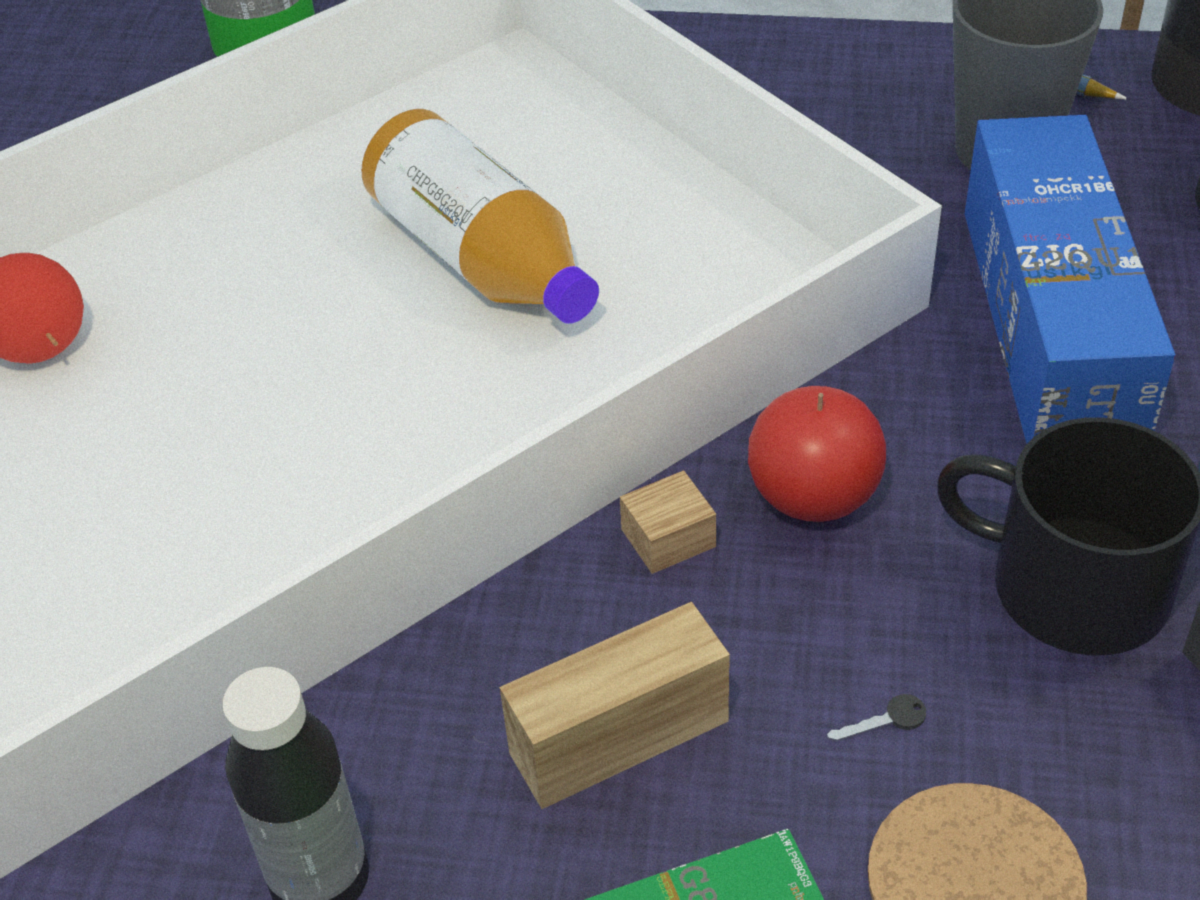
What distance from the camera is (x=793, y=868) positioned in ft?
2.408

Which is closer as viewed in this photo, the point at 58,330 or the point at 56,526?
the point at 56,526

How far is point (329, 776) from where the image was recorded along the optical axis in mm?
690

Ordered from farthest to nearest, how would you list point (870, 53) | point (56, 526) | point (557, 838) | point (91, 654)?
point (870, 53)
point (56, 526)
point (91, 654)
point (557, 838)

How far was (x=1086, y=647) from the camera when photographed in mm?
823

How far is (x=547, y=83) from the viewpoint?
45.97 inches

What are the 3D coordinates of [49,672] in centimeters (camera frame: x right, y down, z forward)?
(-27.1, 11.0, 84.4)

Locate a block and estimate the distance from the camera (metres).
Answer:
[616,704], 0.756 metres

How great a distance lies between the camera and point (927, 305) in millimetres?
1000

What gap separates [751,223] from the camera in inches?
41.59

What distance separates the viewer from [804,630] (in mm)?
845

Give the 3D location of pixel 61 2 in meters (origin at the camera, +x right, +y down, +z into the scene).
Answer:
(-0.400, -0.332, 1.271)

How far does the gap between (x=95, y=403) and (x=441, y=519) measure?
0.265 meters

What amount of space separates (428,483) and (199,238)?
0.265 metres

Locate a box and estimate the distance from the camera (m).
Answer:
(1063, 276), 0.908 m

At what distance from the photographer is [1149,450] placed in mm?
829

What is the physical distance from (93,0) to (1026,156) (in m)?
0.705

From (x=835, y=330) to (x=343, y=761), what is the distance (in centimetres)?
36.1

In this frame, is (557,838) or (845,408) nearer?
(557,838)
